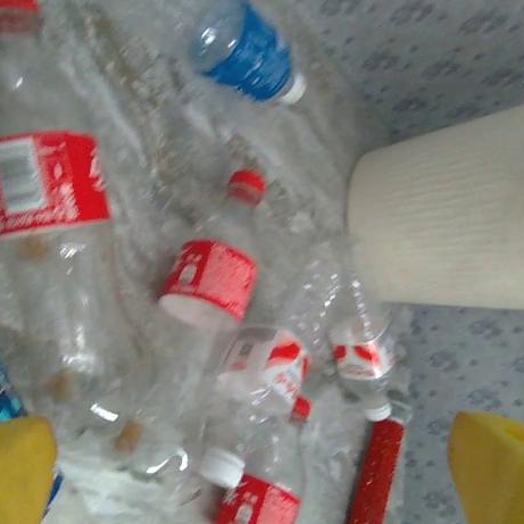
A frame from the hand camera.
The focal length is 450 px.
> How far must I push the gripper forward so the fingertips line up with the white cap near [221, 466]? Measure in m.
0.163 metres
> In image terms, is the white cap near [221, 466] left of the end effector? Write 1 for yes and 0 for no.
1
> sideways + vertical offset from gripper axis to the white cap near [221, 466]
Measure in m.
0.019 metres to the left; 0.195 metres down
